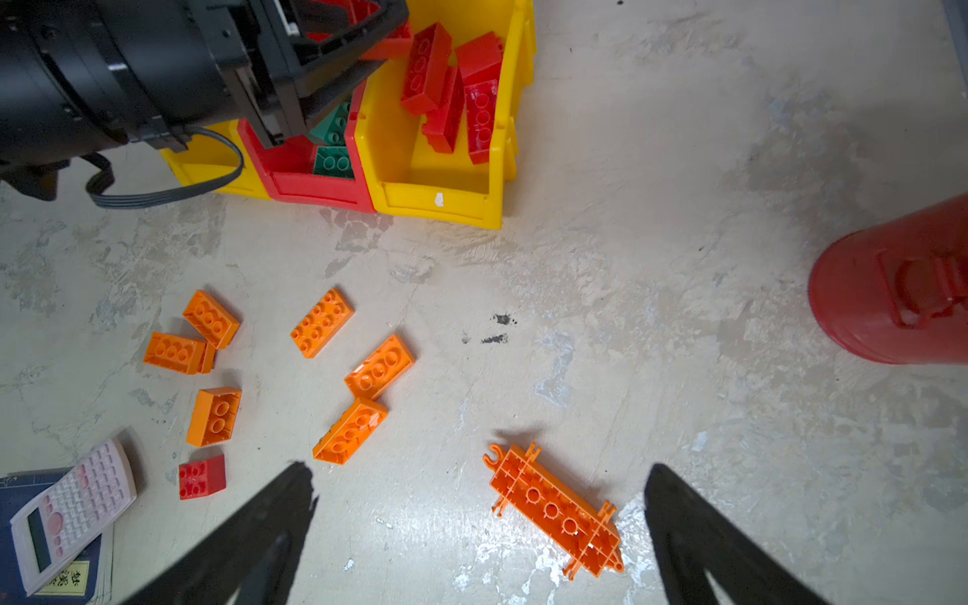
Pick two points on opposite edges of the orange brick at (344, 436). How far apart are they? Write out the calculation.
Physical size: about 7.0 cm
Endpoints: (323, 461), (375, 403)
Size in the image = sqrt((375 - 323)^2 + (461 - 403)^2) = 78 px
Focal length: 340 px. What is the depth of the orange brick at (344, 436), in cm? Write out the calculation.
Distance from the camera = focal length * physical size / size in the image = 340 * 7.0 / 78 = 30.5 cm
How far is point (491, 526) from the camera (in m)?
0.29
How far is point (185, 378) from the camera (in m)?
0.38
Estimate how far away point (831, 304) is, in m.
0.23
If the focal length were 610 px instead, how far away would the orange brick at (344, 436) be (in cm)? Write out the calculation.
Distance from the camera = focal length * physical size / size in the image = 610 * 7.0 / 78 = 54.7 cm
